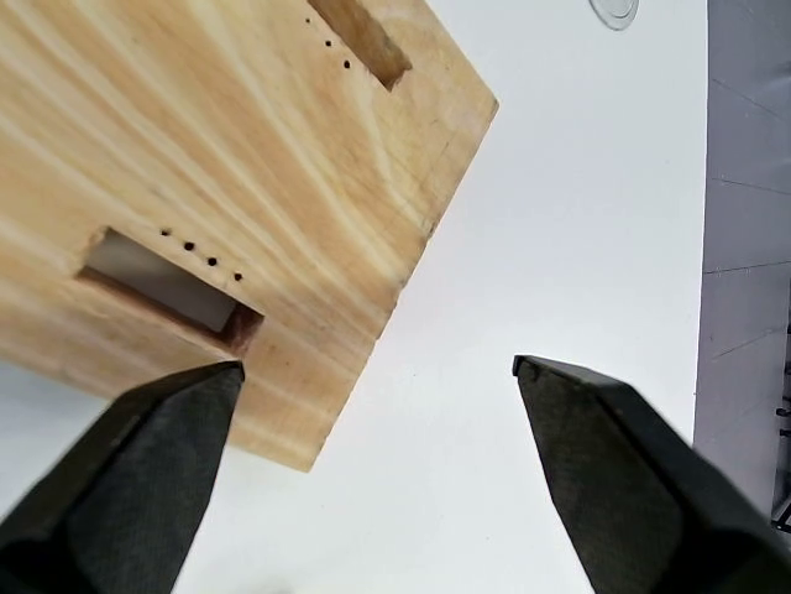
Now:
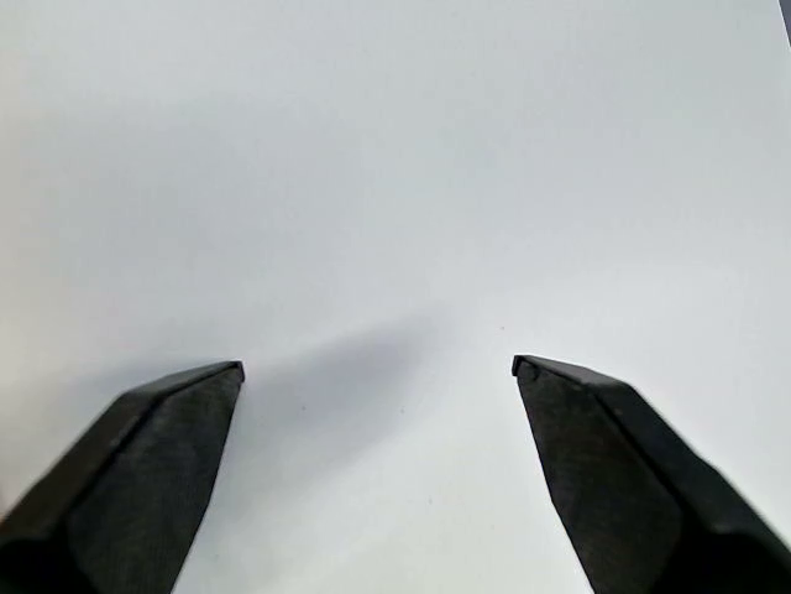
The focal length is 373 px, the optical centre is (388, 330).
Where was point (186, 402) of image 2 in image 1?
on the gripper
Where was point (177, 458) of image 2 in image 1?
on the gripper
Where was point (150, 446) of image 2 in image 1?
on the gripper
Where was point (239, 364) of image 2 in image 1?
on the gripper
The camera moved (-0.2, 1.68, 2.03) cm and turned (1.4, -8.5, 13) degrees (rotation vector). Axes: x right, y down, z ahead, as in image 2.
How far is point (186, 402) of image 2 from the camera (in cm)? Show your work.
Match in image 1: it moves with the camera, so can't triangulate
Depth ≈ 7.5 cm
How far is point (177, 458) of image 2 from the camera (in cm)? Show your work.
Match in image 1: it moves with the camera, so can't triangulate
Depth ≈ 7.2 cm
